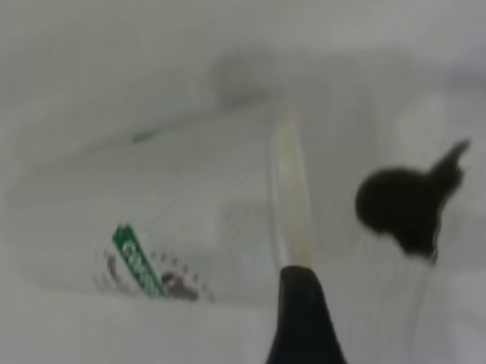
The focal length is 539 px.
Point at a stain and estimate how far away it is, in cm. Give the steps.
Pixel: (401, 203)
Opposite edges: (370, 175), (447, 200)
Size in pixels = √((447 − 370)² + (200 − 175)²) = 81 px
Actual size ≈ 3.8 cm
Distance from the camera = focal length × actual size ÷ size in pixels = 539 × 3.8 ÷ 81 = 25.3 cm
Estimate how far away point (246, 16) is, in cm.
27.0
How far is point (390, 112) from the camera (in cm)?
26.3
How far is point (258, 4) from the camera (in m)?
0.269
